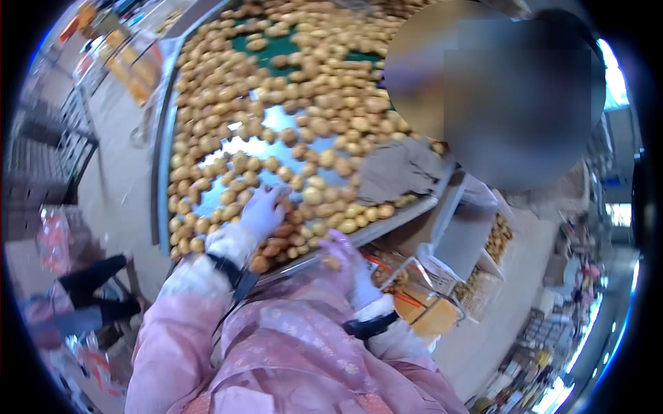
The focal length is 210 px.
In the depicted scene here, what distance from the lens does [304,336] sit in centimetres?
30.0

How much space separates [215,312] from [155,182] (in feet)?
1.385

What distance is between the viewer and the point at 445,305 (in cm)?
69.6

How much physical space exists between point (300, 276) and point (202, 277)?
40.8 cm

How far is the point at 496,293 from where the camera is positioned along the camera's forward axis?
1.076 meters

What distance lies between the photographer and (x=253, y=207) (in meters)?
0.445

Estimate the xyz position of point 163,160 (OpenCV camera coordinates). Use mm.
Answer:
(-452, -120, 461)

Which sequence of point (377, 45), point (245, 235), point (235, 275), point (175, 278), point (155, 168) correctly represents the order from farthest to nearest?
point (377, 45)
point (155, 168)
point (245, 235)
point (235, 275)
point (175, 278)

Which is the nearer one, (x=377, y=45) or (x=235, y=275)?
(x=235, y=275)

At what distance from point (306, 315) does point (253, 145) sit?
0.441 m

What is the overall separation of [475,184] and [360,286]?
722mm

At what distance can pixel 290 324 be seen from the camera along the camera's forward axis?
0.333 m

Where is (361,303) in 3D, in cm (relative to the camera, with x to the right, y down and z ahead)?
(7.4, 20.2, 39.3)

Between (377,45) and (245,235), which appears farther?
(377,45)

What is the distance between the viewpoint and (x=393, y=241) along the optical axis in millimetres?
985

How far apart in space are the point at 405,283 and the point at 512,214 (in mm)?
902

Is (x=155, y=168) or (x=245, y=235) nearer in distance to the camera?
(x=245, y=235)

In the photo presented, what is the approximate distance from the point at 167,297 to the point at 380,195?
49.8 centimetres

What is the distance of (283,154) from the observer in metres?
0.556

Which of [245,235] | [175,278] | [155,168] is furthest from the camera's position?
[155,168]

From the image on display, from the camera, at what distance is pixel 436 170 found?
540 mm

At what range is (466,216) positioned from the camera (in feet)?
3.278

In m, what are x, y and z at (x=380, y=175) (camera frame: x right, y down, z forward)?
(0.130, -0.067, 0.490)
